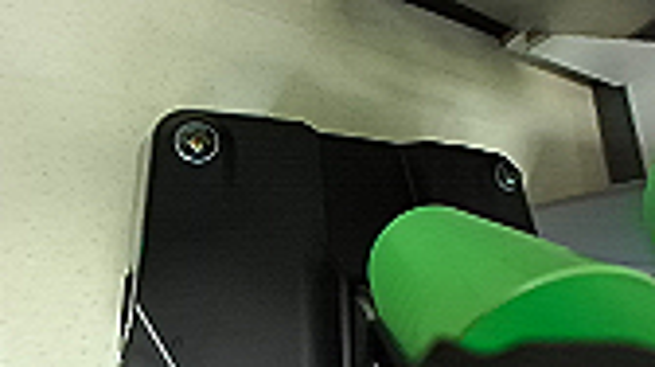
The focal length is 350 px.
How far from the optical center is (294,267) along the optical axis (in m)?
0.436

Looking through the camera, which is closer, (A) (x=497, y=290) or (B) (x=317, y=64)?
(A) (x=497, y=290)

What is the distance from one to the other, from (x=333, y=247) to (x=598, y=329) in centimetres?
37.0

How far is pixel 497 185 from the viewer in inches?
25.11

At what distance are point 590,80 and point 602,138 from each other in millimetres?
221

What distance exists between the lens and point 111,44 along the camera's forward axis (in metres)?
0.729

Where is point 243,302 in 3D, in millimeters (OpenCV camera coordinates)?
(-96, 137, 406)

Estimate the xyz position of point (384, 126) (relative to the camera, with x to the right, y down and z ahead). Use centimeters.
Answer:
(15.2, -15.2, 94.7)

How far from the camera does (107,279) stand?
624 mm

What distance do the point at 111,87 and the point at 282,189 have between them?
48.5 cm

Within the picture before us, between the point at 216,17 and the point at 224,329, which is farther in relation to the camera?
the point at 216,17

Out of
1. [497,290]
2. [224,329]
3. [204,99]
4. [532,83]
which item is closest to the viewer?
[497,290]

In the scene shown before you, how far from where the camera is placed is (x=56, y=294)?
594 millimetres

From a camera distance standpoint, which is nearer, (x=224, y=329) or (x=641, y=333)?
(x=641, y=333)

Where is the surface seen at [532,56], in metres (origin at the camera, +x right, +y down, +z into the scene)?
(0.692, -0.429, 1.194)

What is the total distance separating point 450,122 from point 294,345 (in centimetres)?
83.6

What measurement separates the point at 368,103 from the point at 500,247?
0.849 m

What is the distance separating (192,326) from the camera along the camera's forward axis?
0.382 metres

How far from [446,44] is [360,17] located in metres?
0.304

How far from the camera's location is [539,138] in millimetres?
1180

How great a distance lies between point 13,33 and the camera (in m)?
0.670

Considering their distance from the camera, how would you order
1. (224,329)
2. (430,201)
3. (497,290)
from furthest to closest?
(430,201) → (224,329) → (497,290)

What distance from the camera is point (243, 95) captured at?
2.673 feet
